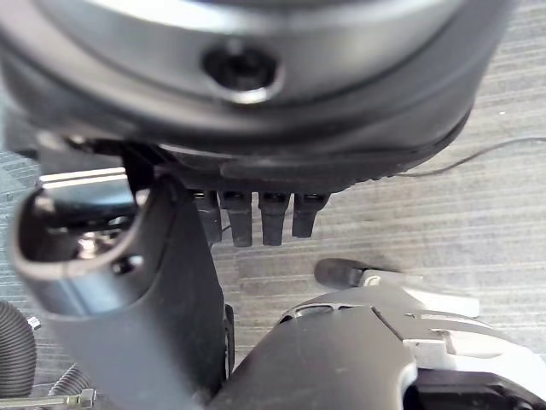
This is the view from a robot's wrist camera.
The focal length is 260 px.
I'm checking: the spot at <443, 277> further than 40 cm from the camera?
Yes.
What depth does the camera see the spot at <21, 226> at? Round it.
Looks like 5 cm.
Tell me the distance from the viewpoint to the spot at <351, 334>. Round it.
I'd estimate 9 cm.
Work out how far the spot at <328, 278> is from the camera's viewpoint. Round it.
Somewhere near 62 cm.
